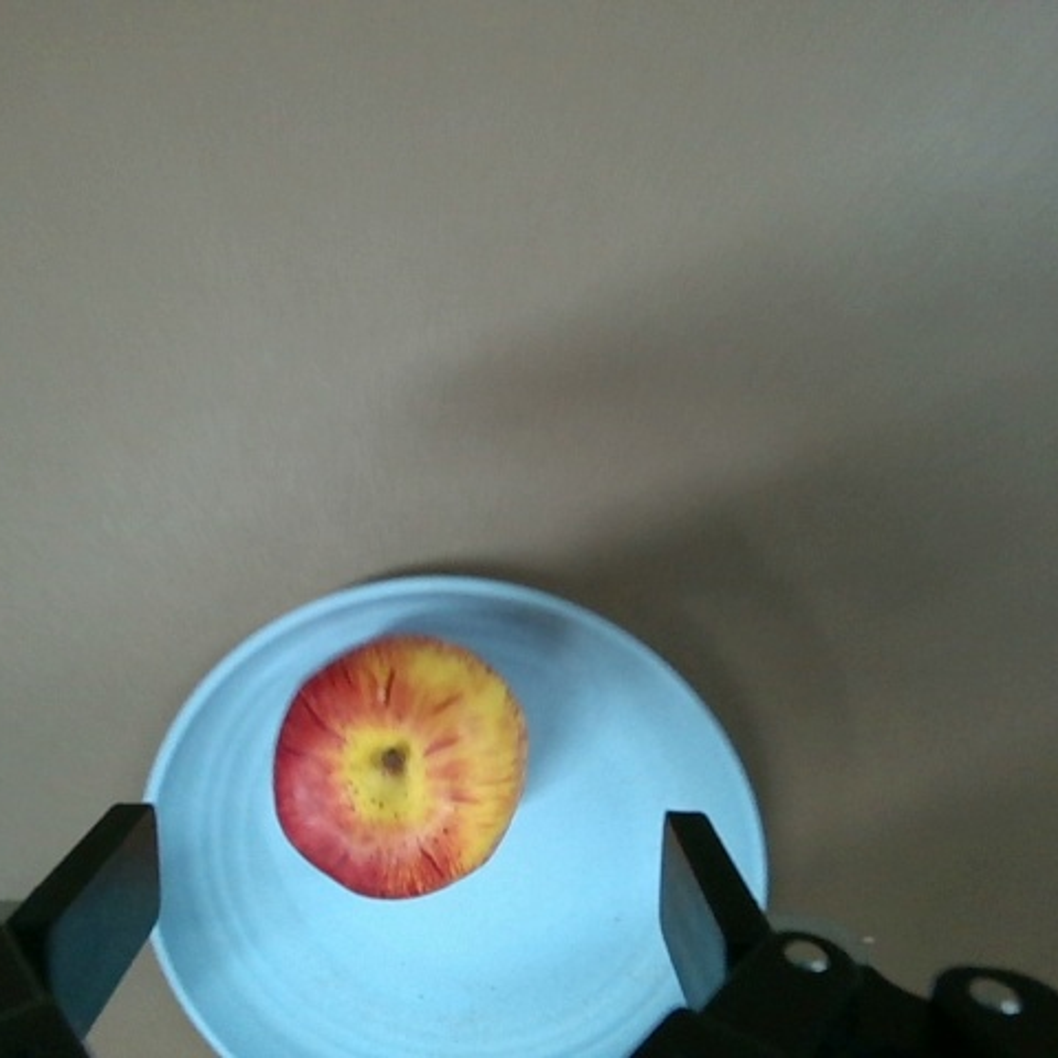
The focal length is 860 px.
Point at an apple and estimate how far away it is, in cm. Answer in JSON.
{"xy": [402, 739], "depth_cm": 22.7}
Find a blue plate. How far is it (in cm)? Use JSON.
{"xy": [538, 957], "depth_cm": 28.9}
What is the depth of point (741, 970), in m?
0.10
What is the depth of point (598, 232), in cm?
26.0
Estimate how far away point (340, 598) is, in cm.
25.9
